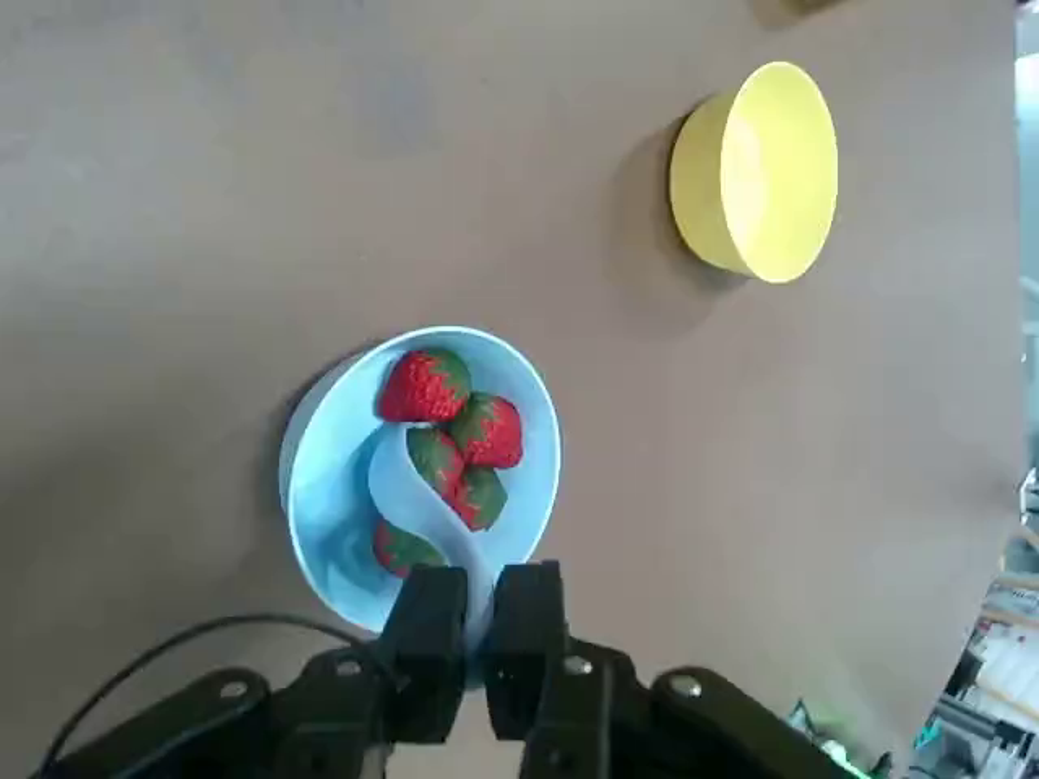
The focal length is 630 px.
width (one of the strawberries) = 35 mm.
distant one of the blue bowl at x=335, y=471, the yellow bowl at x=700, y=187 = The yellow bowl.
